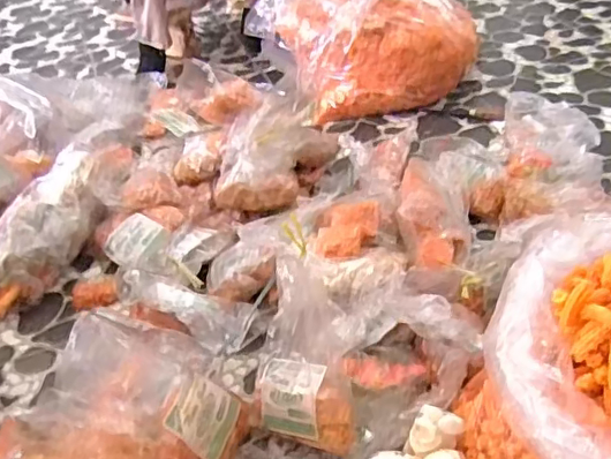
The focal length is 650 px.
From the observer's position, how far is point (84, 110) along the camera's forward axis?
1514 mm

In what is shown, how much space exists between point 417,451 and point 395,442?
0.04 metres

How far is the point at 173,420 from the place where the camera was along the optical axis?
0.73 m

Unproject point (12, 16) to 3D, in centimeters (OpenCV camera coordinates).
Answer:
(-95.3, -69.0, 224.8)

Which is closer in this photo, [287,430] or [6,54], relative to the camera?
[287,430]

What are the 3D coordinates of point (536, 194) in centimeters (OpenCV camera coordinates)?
(37.1, -5.6, 101.8)

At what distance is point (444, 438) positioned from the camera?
718mm

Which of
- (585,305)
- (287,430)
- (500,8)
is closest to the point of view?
(585,305)

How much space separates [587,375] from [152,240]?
75.7 cm

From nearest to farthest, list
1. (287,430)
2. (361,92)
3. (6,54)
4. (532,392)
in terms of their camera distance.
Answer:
(532,392)
(287,430)
(361,92)
(6,54)

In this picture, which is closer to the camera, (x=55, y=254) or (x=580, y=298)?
(x=580, y=298)

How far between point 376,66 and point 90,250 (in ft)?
2.21

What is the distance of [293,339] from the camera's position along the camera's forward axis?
796 millimetres

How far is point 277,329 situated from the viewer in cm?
81.5

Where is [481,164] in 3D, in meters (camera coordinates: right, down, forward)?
(0.303, -0.111, 1.103)

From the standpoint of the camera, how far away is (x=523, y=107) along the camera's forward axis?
134.9 centimetres

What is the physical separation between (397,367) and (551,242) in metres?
0.24

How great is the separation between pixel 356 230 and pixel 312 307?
169mm

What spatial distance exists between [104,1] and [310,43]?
1143 mm

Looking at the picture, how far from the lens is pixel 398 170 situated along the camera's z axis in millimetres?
1114

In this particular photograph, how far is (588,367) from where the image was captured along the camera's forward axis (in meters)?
0.59

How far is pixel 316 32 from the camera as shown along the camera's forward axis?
4.497ft

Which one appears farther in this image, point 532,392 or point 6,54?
point 6,54
